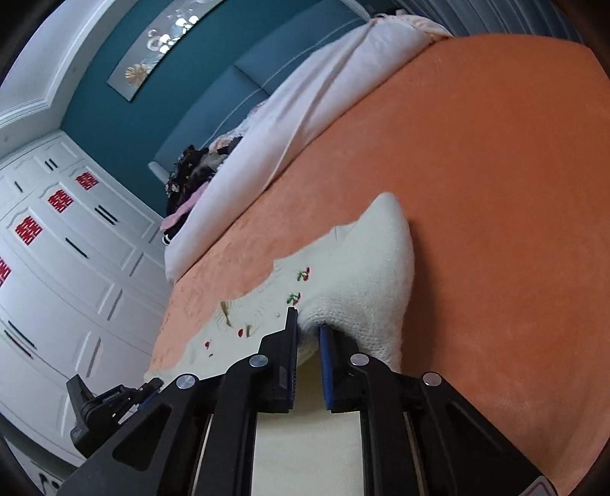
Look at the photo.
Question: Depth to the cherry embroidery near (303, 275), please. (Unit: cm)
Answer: 27.2

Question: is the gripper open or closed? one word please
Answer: open

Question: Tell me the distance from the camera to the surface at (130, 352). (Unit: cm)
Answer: 97.8

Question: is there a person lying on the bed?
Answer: no, nobody's there

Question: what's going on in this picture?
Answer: a black two-fingered gripper is at a cream knit garment with small red and green embroidery on an orange bed, with white cabinets and a teal wall behind.

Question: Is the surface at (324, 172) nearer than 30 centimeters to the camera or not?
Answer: No.

